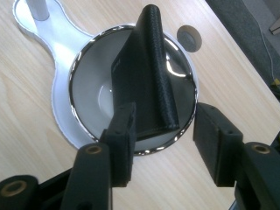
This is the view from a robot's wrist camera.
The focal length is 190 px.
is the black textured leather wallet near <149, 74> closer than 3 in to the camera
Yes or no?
No
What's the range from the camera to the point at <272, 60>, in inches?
55.1 in.
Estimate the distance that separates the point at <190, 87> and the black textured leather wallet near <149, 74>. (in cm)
It's about 5.4 cm.
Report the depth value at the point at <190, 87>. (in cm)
17.7 cm from the camera.
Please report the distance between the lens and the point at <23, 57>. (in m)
Roughly 0.242 m from the viewpoint.
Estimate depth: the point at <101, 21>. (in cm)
Close to 28.0 cm.
